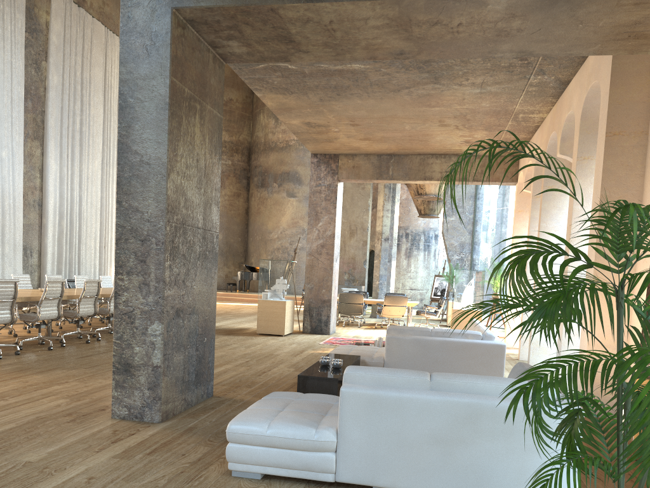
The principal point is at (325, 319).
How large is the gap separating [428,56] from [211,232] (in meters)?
2.54

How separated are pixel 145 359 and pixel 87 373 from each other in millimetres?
2362

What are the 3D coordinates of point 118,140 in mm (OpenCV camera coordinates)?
(-1652, -1428, 4459)

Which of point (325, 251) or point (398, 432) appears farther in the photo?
point (325, 251)

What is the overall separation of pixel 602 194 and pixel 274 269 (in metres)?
38.2

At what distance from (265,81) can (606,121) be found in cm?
436

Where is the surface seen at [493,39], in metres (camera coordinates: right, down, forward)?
(1.38, -2.29, 4.56)

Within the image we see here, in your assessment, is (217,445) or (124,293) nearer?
(217,445)

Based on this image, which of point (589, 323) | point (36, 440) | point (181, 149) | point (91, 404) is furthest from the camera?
point (589, 323)

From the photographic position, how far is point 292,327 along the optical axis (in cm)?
1192

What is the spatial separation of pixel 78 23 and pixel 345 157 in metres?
10.2

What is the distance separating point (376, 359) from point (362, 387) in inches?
129

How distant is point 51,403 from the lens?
5006 millimetres

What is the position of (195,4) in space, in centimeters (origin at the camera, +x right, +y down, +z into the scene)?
(-99, -240, 427)

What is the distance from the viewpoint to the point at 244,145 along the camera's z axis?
1079 inches

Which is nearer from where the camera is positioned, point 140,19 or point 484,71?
point 140,19

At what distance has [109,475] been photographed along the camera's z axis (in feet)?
11.0

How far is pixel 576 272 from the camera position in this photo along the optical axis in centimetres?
215

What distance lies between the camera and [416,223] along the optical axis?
81.1ft

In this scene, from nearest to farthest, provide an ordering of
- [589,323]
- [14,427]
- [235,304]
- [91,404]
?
[14,427]
[91,404]
[589,323]
[235,304]

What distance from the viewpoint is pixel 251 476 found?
3.43 m

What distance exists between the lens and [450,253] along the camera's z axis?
1776cm

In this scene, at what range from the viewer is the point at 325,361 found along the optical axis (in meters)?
5.55
